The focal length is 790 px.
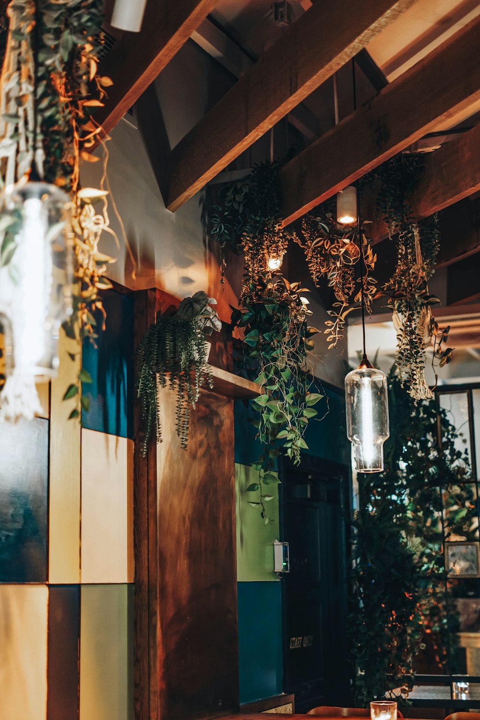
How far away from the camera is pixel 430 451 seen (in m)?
6.27

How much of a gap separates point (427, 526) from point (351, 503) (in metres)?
0.70

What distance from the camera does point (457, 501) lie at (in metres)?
6.24

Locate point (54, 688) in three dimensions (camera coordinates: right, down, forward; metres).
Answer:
(-0.69, 1.22, 2.92)

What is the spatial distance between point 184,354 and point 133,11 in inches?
59.3

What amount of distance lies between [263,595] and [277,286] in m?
1.94

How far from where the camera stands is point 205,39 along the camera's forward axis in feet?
14.8

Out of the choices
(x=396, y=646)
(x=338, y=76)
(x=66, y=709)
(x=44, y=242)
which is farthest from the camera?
(x=396, y=646)

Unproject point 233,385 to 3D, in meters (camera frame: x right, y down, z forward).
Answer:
(-0.04, 0.14, 4.17)

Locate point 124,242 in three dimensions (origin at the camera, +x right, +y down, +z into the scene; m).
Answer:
(-0.56, -0.57, 3.80)

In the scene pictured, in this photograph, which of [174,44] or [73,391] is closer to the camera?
[73,391]

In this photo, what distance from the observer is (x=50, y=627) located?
295 centimetres

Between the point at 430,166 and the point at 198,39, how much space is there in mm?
1531

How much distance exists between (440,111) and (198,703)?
117 inches

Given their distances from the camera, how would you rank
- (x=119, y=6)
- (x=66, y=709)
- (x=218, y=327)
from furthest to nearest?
(x=218, y=327) > (x=66, y=709) > (x=119, y=6)

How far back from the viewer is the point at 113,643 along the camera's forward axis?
11.0 ft

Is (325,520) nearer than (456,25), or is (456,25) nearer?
(456,25)

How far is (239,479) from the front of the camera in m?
4.77

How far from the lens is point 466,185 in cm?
423

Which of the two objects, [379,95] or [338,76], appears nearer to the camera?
[379,95]

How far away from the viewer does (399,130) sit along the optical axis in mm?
3828

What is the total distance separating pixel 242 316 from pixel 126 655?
6.41 feet

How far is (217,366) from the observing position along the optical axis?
430 centimetres
